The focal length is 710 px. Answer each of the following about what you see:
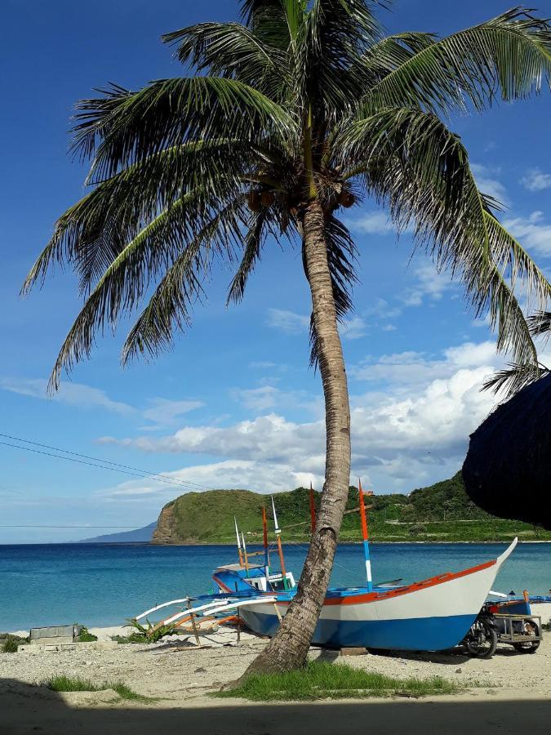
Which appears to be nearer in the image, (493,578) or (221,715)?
(221,715)

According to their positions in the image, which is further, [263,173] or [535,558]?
[535,558]

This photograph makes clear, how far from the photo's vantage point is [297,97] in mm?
9672

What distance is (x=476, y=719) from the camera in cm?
701

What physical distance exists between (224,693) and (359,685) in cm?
168

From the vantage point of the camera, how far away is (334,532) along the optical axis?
909 cm

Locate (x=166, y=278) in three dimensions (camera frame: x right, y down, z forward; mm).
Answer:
(-1797, -1480, 11820)

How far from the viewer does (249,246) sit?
12.8 m

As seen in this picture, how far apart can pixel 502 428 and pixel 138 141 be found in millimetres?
6276

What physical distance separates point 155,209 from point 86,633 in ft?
39.8

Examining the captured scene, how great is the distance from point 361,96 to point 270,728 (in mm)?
8263

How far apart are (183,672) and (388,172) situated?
26.4 feet

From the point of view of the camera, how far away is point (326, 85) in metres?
10.1

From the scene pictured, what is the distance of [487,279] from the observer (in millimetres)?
9094

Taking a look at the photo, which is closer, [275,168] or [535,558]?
[275,168]

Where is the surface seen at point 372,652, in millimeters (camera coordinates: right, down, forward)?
(1679, 4918, 12344)

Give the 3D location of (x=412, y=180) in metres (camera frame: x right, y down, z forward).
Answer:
(1.86, -2.52, 9.66)

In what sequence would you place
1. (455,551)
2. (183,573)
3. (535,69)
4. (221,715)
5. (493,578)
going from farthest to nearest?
(455,551)
(183,573)
(493,578)
(535,69)
(221,715)

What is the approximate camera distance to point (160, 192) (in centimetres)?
944

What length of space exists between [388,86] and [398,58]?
0.93 metres

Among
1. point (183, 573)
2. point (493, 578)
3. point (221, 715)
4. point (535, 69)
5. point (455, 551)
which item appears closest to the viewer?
point (221, 715)

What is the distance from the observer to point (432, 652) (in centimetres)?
1230

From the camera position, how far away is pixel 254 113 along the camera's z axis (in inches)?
348
